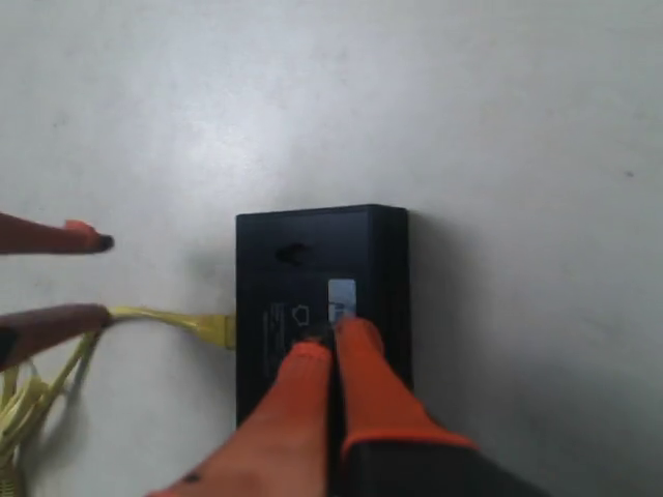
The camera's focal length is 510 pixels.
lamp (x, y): Not found
